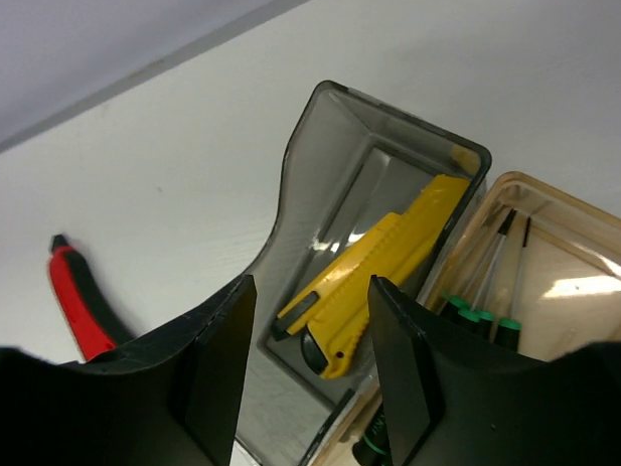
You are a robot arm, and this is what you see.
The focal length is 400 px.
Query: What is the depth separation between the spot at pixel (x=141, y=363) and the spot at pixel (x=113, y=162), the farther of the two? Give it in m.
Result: The gap is 0.258 metres.
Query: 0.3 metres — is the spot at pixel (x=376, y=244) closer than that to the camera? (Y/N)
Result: Y
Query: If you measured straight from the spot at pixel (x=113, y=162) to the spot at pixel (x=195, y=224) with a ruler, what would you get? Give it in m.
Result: About 0.107 metres, straight-line.
